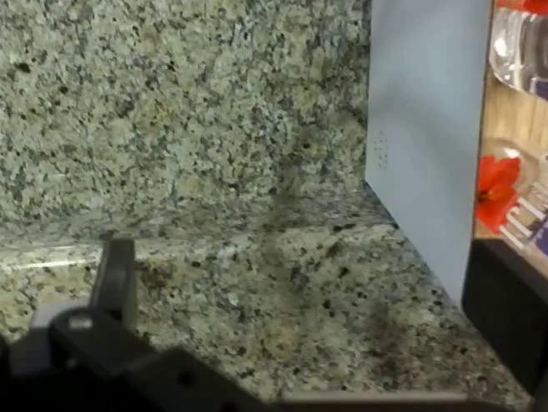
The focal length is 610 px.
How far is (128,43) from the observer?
56.2 centimetres

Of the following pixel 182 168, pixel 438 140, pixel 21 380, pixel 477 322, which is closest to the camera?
pixel 21 380

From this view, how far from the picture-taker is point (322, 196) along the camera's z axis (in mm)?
642

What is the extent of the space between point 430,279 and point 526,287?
1.432 feet

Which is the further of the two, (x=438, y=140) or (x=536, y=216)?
(x=438, y=140)

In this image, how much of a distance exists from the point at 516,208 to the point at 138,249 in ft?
0.983

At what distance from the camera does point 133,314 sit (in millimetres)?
138

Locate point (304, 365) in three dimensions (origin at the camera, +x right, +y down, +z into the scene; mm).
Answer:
(27, 151, 587)

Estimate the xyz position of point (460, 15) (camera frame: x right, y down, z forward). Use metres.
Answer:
(0.109, -0.113, 0.383)

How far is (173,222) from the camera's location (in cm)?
59.3

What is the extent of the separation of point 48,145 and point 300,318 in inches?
11.71

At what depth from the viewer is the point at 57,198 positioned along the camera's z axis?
2.004 feet

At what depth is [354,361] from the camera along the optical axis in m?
0.593

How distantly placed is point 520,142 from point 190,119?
0.955ft

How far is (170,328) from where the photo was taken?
1.816 feet

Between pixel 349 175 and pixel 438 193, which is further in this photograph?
pixel 349 175

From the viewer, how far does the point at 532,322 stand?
0.139m

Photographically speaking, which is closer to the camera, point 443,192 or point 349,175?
point 443,192

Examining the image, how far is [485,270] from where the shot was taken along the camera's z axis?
15.9 centimetres

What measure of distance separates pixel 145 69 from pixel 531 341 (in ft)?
1.625

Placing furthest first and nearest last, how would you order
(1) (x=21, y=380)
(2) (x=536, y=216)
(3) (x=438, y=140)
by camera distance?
(3) (x=438, y=140)
(2) (x=536, y=216)
(1) (x=21, y=380)

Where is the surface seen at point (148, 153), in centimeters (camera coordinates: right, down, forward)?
(-12.6, -5.3, 60.6)

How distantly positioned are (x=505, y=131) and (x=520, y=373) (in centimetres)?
34.9
